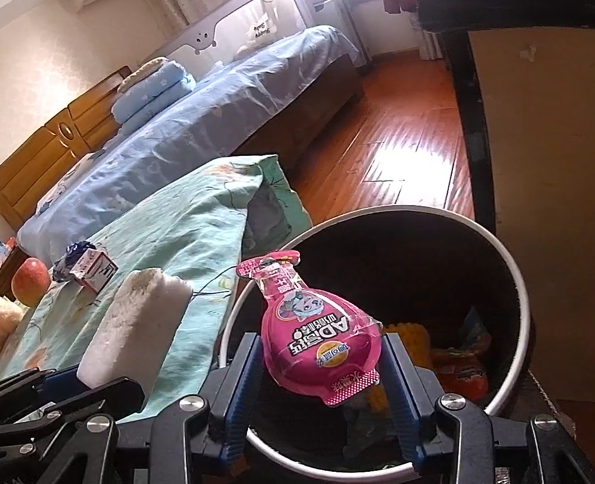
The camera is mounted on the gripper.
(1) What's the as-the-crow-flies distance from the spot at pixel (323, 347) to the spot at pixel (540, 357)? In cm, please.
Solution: Roughly 41.2 cm.
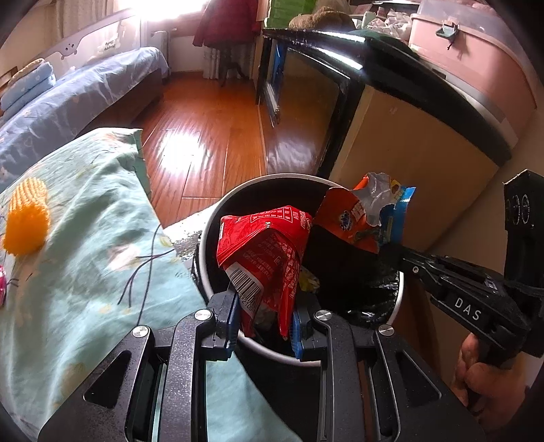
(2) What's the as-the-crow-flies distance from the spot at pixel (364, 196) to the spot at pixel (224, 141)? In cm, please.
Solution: Roughly 109.3 cm.
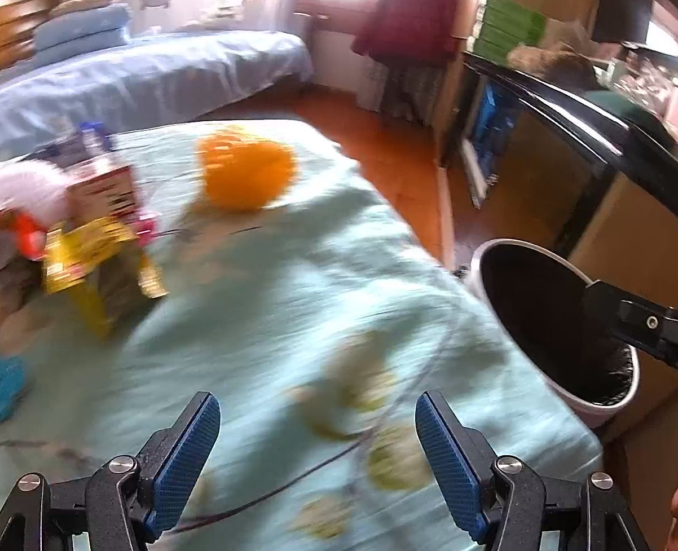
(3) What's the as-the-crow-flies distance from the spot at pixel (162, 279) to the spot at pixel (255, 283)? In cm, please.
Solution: Roughly 5.4 cm.
